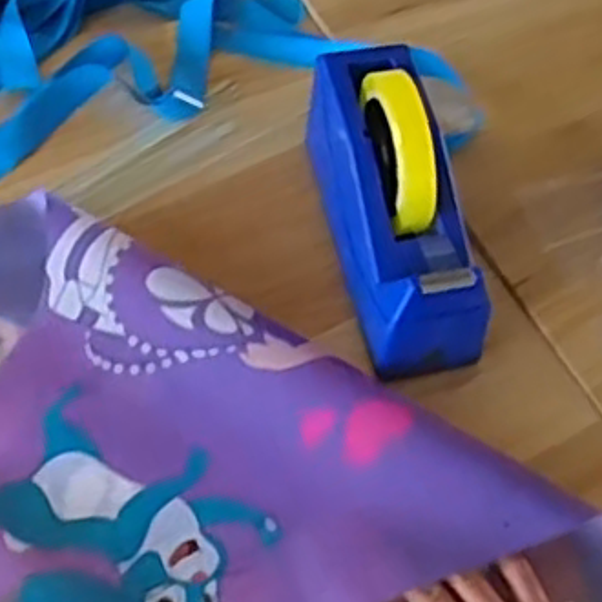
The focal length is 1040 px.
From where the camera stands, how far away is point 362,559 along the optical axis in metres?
0.612

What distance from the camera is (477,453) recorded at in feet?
2.055

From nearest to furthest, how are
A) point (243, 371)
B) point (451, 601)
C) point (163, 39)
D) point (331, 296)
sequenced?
point (451, 601)
point (243, 371)
point (331, 296)
point (163, 39)

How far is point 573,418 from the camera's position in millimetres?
672

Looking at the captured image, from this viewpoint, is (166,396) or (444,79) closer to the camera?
(166,396)

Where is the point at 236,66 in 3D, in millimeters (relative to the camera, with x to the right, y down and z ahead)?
(-51, -185, 823)

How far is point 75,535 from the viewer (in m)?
0.615

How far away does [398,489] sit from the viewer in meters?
0.619

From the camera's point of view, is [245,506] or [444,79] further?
[444,79]

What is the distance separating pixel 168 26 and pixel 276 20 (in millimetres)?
86

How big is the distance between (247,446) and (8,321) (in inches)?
6.80

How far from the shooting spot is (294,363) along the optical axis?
64.5 cm

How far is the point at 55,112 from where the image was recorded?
2.533 feet

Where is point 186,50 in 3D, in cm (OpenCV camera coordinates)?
(-8.9, -19.6, 81.3)

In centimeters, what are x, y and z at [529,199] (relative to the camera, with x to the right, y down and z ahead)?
(16.3, -7.2, 72.9)

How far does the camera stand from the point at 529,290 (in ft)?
2.326

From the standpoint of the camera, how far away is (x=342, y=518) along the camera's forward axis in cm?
61.8

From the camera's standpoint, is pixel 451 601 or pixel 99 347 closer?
pixel 451 601

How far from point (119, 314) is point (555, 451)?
28.9cm

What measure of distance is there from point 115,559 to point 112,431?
0.075 meters

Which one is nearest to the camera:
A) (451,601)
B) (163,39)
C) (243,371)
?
(451,601)

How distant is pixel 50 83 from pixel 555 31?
423 millimetres

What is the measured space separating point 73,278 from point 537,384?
0.307 metres
